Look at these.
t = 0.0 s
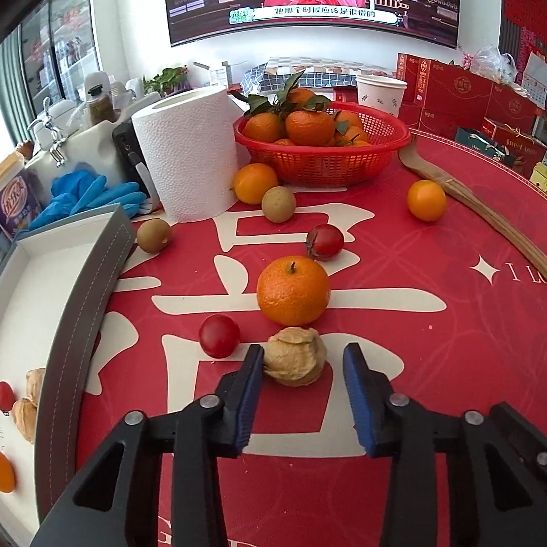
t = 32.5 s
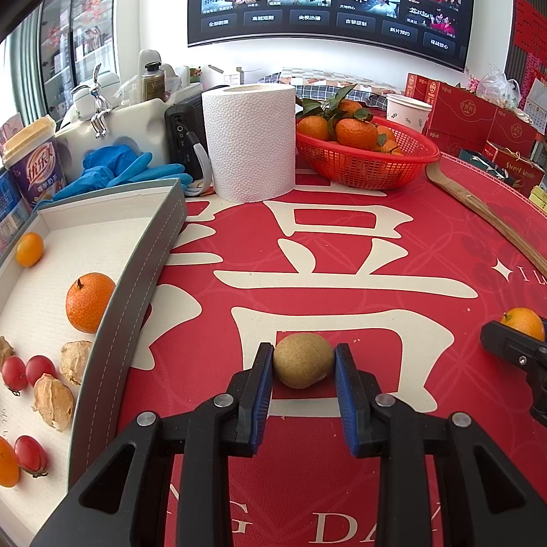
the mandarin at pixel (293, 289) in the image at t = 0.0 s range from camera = 0.119 m
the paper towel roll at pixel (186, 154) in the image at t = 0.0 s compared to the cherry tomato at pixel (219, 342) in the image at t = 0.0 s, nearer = the cherry tomato
